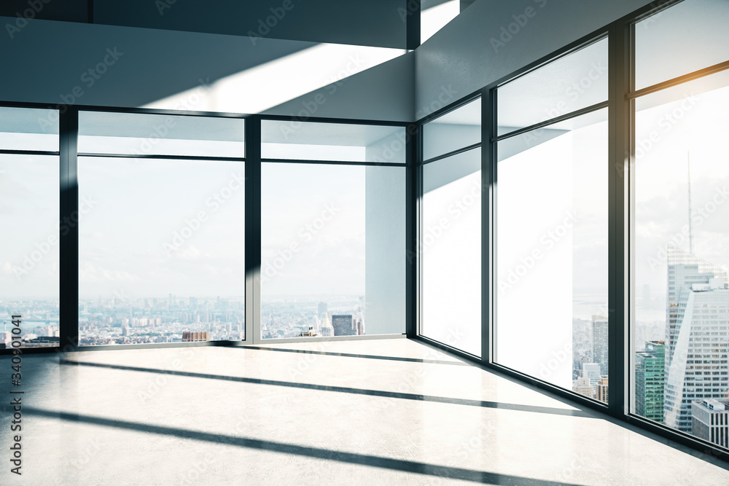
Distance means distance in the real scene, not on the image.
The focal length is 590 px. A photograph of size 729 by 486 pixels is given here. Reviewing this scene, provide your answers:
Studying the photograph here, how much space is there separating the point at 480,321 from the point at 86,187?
5.18 meters

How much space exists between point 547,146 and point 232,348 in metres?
4.65

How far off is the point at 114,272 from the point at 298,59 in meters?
3.73

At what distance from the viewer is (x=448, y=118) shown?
758cm

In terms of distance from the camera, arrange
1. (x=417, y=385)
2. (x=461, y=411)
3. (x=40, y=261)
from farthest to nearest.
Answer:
(x=40, y=261), (x=417, y=385), (x=461, y=411)

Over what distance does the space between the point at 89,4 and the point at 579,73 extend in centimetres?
616

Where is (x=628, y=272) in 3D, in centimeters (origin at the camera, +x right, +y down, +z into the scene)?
(199, 23, 443)

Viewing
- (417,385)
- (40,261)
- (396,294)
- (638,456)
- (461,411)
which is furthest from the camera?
(396,294)

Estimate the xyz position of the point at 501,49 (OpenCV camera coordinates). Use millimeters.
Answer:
(1438, -2030, 6125)

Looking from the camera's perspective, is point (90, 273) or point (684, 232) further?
point (90, 273)

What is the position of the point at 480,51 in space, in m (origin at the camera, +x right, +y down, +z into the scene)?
(1.30, -2.14, 6.55)

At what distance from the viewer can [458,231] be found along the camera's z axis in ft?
24.6

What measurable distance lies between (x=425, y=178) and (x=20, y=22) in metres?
5.53

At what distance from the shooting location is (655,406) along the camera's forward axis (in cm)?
416

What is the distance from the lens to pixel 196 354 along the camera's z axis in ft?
23.5

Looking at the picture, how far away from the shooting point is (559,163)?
5.36m

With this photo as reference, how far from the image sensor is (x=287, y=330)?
8078 mm

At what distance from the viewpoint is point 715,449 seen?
144 inches

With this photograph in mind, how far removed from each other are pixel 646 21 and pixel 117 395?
17.2 feet

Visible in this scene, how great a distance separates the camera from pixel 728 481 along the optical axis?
325 cm

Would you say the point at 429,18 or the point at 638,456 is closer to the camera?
the point at 638,456

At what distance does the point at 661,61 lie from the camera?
4.14 meters

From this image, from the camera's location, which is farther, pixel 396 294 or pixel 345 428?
pixel 396 294
